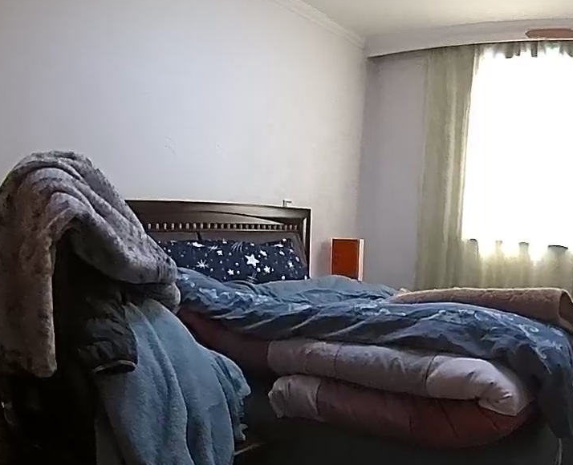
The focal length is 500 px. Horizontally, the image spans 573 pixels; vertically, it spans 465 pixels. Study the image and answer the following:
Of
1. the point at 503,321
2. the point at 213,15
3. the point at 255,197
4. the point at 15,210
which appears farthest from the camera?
the point at 255,197

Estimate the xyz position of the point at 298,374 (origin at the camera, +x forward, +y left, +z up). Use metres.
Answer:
(1.034, -0.022, -0.306)

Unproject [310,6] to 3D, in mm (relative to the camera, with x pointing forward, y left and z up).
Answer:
(3450, -85, 1719)

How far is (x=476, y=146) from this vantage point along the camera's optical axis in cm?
337.6

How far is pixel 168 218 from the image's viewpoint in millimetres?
2598

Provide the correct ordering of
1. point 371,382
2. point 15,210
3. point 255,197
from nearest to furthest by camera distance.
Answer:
point 15,210 → point 371,382 → point 255,197

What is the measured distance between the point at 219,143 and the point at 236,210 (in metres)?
0.421

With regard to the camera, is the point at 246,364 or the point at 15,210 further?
the point at 246,364

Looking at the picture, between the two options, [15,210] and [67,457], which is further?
[67,457]

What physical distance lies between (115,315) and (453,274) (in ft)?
9.887

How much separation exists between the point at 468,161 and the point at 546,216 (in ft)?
2.313

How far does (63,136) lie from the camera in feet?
7.059

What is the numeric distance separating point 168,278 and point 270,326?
0.931ft

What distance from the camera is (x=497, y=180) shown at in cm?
325.6

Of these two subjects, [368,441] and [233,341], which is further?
[233,341]

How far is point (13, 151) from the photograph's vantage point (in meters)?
1.950

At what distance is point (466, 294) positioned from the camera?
1035 mm

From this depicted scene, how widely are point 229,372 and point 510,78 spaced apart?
316.6cm

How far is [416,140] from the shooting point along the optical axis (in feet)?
12.125

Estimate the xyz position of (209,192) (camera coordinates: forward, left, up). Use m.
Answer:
(2.864, 0.450, 0.247)

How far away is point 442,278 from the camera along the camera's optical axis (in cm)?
346.3

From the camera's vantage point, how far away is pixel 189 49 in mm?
2689

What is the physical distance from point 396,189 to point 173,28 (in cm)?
209.4
